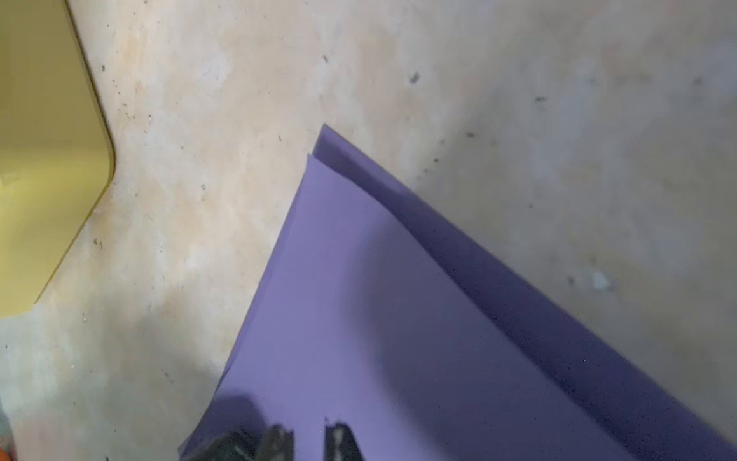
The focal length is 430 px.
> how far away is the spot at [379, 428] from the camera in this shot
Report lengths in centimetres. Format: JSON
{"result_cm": 12.3}
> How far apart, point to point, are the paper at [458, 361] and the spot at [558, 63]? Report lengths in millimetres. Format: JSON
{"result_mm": 64}
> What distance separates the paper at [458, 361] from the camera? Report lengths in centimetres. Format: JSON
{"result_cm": 10.8}
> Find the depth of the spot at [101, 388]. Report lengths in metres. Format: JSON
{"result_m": 0.238}
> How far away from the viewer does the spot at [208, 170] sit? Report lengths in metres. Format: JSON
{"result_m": 0.156}
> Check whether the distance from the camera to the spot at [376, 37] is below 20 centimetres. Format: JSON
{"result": true}
